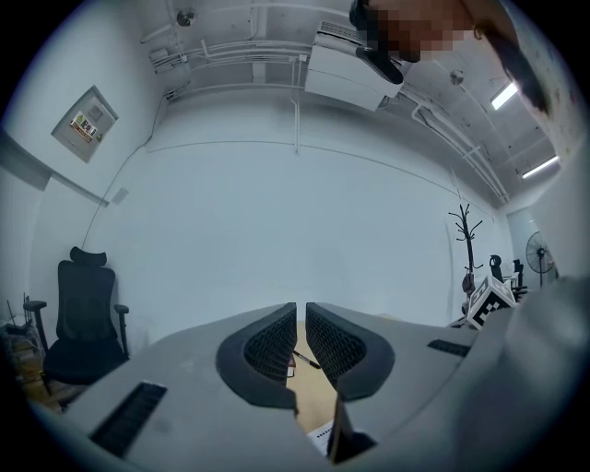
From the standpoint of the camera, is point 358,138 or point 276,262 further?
point 358,138

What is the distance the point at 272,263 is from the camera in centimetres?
85.2

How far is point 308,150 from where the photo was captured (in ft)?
3.570

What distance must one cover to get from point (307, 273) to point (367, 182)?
926 mm

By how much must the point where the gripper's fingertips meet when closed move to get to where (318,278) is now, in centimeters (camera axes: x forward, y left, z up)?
(76.0, -12.4, -22.6)

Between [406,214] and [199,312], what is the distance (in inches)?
71.33

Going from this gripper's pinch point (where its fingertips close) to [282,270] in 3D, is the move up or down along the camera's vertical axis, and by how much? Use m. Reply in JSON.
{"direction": "down", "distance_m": 0.165}

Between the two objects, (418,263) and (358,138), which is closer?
(418,263)

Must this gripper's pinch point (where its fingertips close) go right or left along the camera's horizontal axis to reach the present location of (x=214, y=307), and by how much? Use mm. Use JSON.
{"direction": "left", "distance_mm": 530}

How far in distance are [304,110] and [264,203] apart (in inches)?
48.80

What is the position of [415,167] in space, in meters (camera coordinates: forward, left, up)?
(1.298, -1.425, 0.832)

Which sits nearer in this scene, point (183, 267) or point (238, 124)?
point (183, 267)

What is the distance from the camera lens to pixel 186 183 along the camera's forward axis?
0.881 metres

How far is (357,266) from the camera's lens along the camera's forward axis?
924mm

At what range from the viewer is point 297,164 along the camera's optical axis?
103.8cm

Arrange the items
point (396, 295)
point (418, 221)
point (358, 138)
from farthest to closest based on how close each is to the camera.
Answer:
point (358, 138)
point (418, 221)
point (396, 295)

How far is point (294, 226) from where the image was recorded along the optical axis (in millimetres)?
923

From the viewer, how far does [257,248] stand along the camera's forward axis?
0.859 meters

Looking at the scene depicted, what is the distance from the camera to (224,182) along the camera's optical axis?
0.925 m

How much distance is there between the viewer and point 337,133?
1201 mm

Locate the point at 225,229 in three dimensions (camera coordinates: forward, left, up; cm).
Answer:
(85.5, 47.6, 4.3)

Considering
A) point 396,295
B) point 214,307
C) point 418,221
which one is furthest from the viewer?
point 418,221

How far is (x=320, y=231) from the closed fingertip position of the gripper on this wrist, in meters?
0.847

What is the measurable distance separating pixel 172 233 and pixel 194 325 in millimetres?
645

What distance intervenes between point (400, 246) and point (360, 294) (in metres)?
0.543

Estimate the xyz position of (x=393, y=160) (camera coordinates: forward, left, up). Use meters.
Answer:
(1.238, -1.035, 0.815)

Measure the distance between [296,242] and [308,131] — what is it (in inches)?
42.48
